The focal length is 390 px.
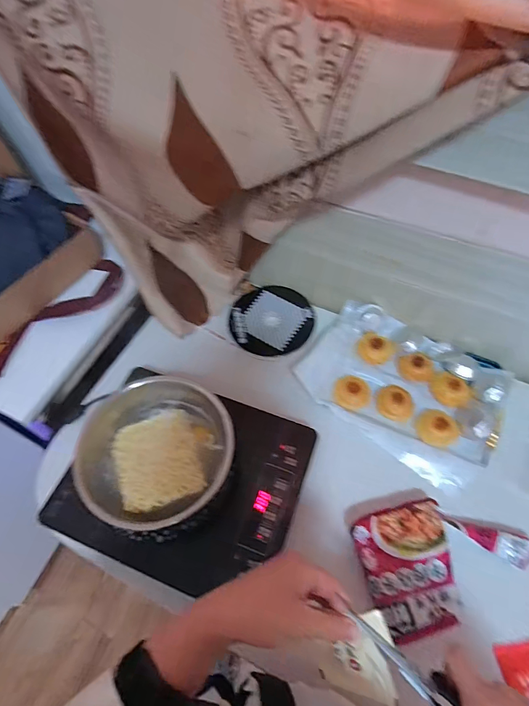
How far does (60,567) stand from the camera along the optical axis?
3.752 ft

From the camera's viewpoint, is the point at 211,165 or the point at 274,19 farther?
the point at 211,165

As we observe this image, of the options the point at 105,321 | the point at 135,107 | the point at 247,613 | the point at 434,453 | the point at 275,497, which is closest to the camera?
the point at 247,613

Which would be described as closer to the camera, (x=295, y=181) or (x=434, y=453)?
(x=295, y=181)

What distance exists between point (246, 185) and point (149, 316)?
38.6 cm

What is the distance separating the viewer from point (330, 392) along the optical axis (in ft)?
2.301

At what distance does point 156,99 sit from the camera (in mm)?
477

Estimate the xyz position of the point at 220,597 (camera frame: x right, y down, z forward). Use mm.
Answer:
(-37, 205, 325)

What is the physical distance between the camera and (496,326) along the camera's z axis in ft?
2.366

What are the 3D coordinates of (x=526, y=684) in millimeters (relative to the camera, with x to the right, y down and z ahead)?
(335, 423, 494)

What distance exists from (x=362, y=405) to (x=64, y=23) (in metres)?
0.670

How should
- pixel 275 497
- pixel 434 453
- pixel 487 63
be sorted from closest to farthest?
pixel 487 63 → pixel 275 497 → pixel 434 453

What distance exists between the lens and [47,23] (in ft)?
1.442

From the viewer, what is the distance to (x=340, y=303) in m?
0.802

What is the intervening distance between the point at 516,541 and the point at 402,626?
8.12 inches

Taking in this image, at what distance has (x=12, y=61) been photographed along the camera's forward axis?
563mm

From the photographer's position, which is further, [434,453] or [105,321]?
[105,321]

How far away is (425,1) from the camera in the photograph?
38.9cm

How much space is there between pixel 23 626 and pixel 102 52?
137.3cm

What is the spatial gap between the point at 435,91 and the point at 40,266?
0.648m

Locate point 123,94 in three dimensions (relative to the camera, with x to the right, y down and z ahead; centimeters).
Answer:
(-17.4, -31.8, 47.6)

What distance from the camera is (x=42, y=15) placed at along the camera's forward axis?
434 mm

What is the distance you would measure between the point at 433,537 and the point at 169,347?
1.823ft
